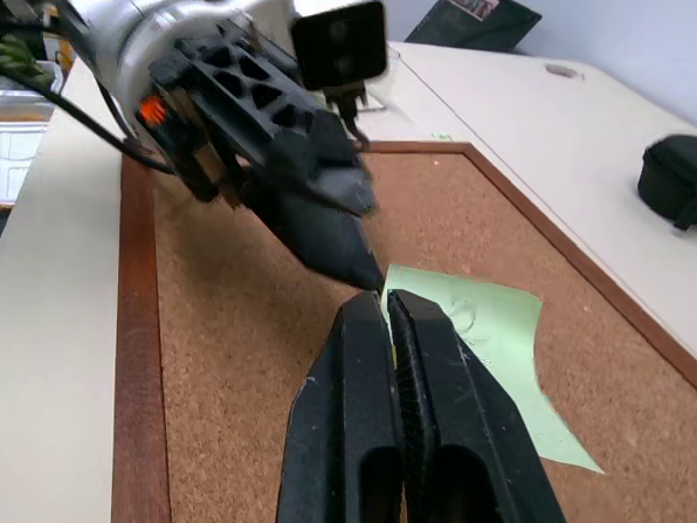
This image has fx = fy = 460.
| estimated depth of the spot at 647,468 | 199 mm |
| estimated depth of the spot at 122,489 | 149 mm |
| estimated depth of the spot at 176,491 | 152 mm |
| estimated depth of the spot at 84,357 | 189 mm |
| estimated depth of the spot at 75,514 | 145 mm |
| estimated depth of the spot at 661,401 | 231 mm |
